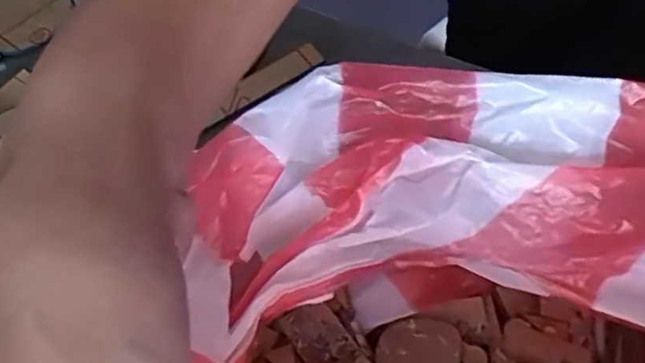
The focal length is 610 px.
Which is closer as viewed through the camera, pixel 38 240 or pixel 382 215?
pixel 38 240

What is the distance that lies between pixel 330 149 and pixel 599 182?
0.091m

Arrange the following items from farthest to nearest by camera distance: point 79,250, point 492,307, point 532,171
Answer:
point 492,307, point 532,171, point 79,250

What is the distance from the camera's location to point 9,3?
1.276ft

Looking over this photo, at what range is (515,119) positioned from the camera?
0.709 ft

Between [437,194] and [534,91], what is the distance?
46 millimetres

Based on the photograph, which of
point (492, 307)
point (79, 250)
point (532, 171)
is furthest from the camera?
point (492, 307)

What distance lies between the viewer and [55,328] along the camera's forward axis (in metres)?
0.089

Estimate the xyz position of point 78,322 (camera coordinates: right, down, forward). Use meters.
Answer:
(-0.037, 0.021, 0.090)

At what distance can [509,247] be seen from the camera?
21.1cm

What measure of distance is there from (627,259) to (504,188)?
40 mm

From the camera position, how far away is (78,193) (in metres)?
0.099

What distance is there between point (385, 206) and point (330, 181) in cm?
2.3

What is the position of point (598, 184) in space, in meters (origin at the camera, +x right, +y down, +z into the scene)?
(0.085, 0.001, 0.204)

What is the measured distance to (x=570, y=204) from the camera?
0.680 feet

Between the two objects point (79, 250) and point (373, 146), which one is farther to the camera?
point (373, 146)

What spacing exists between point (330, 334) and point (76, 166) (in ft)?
0.586

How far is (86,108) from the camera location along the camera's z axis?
0.351 ft

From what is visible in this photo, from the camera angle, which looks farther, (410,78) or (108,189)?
(410,78)

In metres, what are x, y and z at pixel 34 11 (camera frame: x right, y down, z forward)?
(-0.192, -0.114, 0.387)

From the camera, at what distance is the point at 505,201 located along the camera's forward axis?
211mm

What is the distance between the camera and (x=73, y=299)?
0.091m
